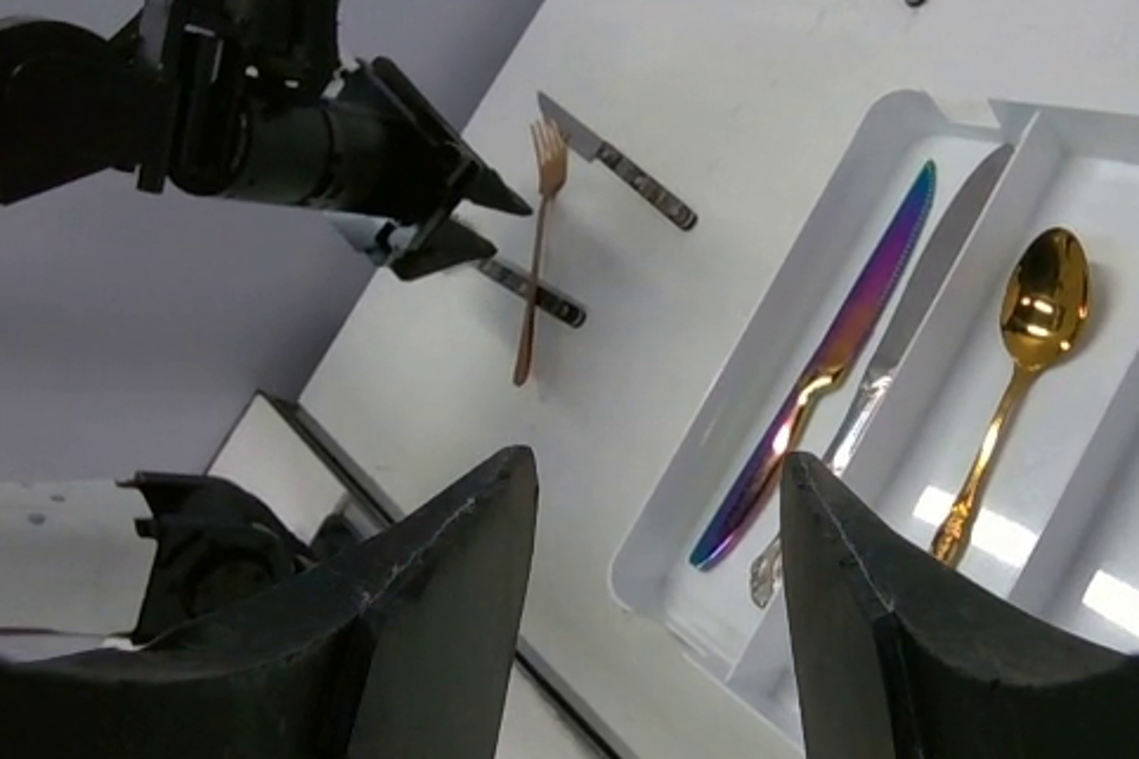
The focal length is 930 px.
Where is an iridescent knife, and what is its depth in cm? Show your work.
Position in the image: (866, 303)
Opposite edges: (707, 568), (934, 188)
Size in pixels = sqrt((934 - 707)^2 + (568 - 188)^2) = 443 px
Real size ≈ 20.2 cm
Depth = focal length * real size / size in pixels = 930 * 20.2 / 443 = 42.4 cm
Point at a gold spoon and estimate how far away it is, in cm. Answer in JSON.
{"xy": [1043, 313], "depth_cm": 35.3}
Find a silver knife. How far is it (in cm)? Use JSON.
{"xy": [913, 303], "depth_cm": 40.9}
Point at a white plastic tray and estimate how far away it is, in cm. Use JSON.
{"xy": [1137, 457], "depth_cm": 32.5}
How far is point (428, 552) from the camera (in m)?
0.10
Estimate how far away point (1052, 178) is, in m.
0.39
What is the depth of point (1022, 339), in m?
0.36
